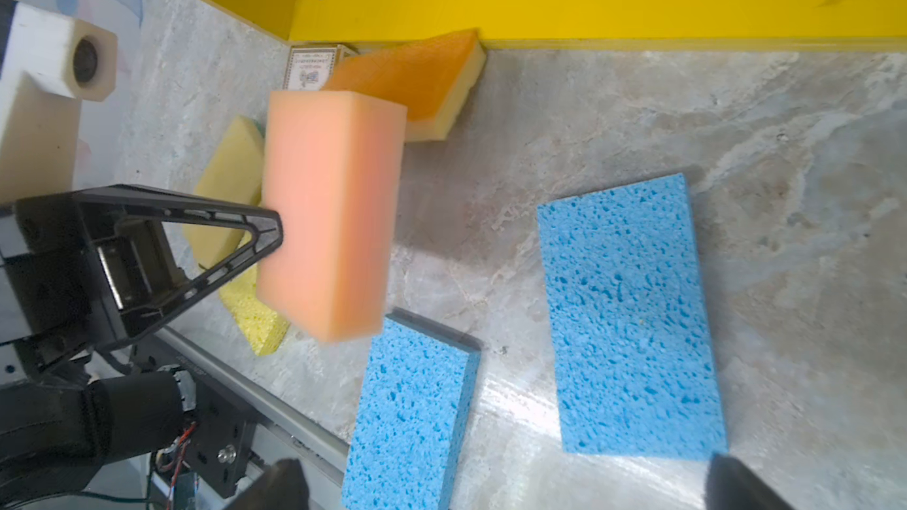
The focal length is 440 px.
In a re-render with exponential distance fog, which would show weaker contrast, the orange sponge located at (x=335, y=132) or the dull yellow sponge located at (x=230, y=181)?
the dull yellow sponge
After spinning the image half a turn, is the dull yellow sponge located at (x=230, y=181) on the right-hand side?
yes
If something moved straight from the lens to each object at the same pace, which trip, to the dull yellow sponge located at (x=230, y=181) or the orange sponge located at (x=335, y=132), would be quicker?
the orange sponge
